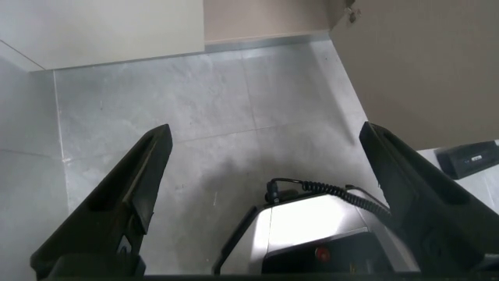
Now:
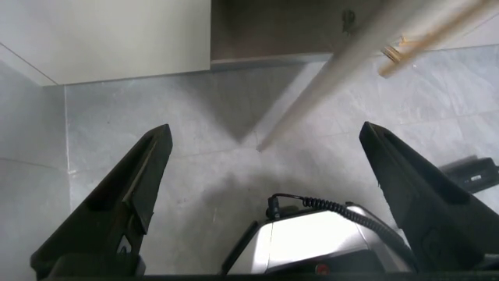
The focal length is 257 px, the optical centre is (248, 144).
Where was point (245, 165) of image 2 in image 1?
[244, 149]
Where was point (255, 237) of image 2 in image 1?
[254, 223]
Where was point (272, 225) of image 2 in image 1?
[271, 210]
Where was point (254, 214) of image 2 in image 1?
[253, 197]
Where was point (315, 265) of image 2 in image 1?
[315, 249]
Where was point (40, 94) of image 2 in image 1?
[27, 81]
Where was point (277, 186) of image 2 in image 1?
[276, 170]
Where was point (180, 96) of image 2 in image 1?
[174, 79]
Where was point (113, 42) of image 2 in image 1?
[100, 23]
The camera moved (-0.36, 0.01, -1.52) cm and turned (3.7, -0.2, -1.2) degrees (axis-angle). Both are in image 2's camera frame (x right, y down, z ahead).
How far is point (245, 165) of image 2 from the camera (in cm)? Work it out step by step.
In image 1: (244, 149)
Lens distortion: small
With the camera's turn undone = (244, 149) rotated by (-3.7, 0.2, 1.2) degrees = (245, 166)
Disparity in y = 166 - 165 = 1 px, too small to triangulate
Estimated depth ≈ 79.6 cm
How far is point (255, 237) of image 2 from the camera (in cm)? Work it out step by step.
In image 1: (254, 223)
Lens distortion: small
With the camera's turn undone = (254, 223) rotated by (-3.7, 0.2, 1.2) degrees = (253, 242)
Disparity in y = 242 - 237 = 5 px, too small to triangulate
Estimated depth ≈ 52.1 cm
